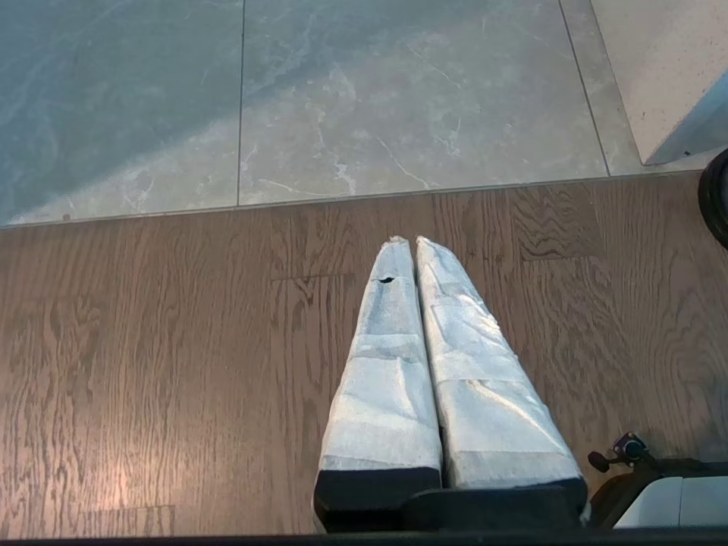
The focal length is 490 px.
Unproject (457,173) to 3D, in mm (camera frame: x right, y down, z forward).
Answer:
(154, -164, 816)

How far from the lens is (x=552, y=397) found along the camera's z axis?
26.69 inches

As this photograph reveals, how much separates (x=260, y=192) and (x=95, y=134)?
1.067 feet

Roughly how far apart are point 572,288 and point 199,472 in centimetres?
59.3

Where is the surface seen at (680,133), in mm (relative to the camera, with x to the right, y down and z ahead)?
(467, -206, 722)

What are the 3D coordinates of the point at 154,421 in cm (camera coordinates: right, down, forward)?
(-29.3, 20.7, 68.3)

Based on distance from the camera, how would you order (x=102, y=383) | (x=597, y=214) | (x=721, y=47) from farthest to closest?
(x=597, y=214)
(x=102, y=383)
(x=721, y=47)

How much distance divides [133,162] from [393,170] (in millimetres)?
443

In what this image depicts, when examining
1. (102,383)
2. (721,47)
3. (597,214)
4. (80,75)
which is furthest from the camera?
(80,75)

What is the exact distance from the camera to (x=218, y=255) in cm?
77.4

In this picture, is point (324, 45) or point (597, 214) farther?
point (324, 45)

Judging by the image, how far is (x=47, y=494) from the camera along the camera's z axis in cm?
65.3

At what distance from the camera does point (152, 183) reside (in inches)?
32.54

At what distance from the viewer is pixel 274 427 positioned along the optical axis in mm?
676

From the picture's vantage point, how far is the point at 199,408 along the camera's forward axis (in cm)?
68.8

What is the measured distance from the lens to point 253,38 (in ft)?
3.094

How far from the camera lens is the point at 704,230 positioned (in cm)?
76.3

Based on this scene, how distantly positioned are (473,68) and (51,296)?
805 mm

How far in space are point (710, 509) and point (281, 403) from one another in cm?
49.5

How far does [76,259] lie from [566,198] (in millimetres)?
787

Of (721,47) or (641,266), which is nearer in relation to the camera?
(721,47)

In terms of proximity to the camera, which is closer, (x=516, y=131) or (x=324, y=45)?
(x=516, y=131)

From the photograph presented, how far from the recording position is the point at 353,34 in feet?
3.077
